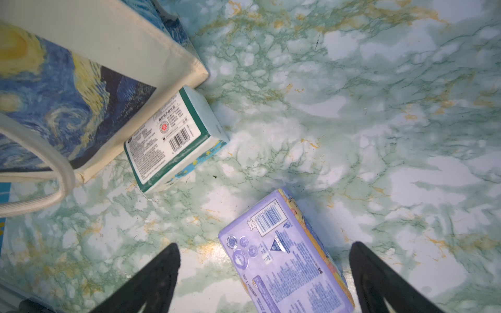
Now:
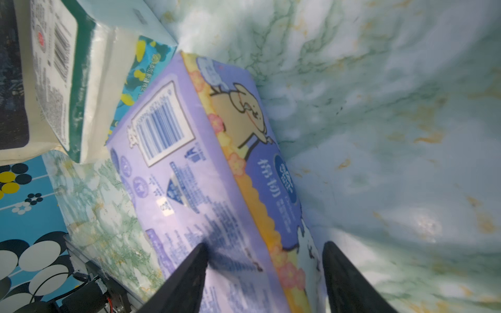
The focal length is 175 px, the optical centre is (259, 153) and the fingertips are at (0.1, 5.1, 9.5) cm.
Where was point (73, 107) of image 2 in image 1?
[169, 163]
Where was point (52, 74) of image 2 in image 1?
[162, 144]
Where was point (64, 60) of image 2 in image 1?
[180, 143]
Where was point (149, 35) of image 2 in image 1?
[222, 139]
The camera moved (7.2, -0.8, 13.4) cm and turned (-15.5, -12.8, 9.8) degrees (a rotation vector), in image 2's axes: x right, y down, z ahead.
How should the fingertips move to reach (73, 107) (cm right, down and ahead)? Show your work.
In image 1: (169, 163)
Lens distortion: small
Corrected for the turn = (169, 163) rotated by (15.5, 12.8, -9.8) degrees = (212, 127)
Shift in x = 212 - 73 = 139 px
Pixels from centre = 212 - 259 = -47 px
Depth = (focal length * move right - pixels from centre * move ahead) / shift = (175 * 7.2 - (-47) * 13.4) / 139 = (1260 - (-629.8)) / 139 = 1889.8 / 139 = 13.6 cm
Right of the camera: about -14.5 cm
Down from the camera: about -3.3 cm
Offset = (right, down, depth) - fingertips = (-14.5, -3.3, 13.6) - (0.1, 5.1, 9.5) = (-14.6, -8.4, 4.1) cm
Would the fingertips close on that exact spot? no
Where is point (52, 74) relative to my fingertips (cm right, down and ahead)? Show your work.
In image 1: (162, 144)
Lens distortion: small
Corrected for the turn = (162, 144) rotated by (15.5, 12.8, -9.8) degrees = (202, 111)
Shift in x = 202 - 52 = 150 px
Pixels from centre = 202 - 259 = -57 px
Depth = (focal length * move right - pixels from centre * move ahead) / shift = (175 * 7.2 - (-57) * 13.4) / 150 = (1260 - (-763.8)) / 150 = 2023.8 / 150 = 13.5 cm
Right of the camera: about -16.1 cm
Down from the camera: about -5.6 cm
Offset = (right, down, depth) - fingertips = (-16.1, -5.6, 13.5) - (0.1, 5.1, 9.5) = (-16.2, -10.7, 4.0) cm
Would the fingertips close on that exact spot? no
